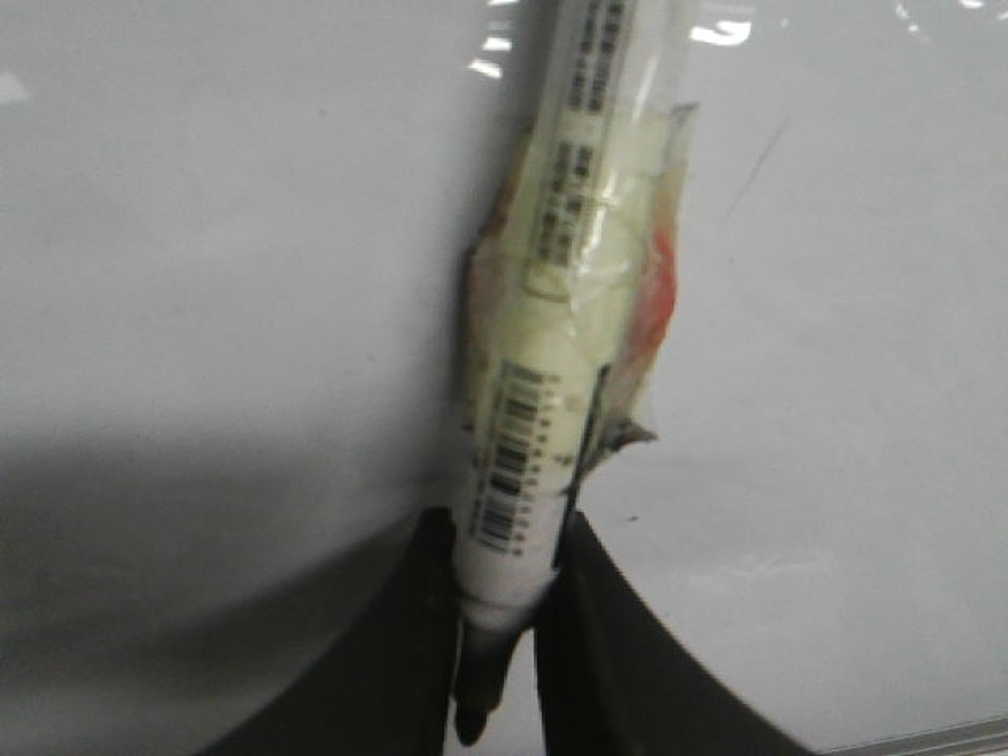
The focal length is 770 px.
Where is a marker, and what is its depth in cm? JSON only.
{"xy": [572, 274], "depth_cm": 8.7}
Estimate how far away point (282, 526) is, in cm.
12.4
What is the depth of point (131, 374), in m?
0.111
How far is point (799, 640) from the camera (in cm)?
15.6
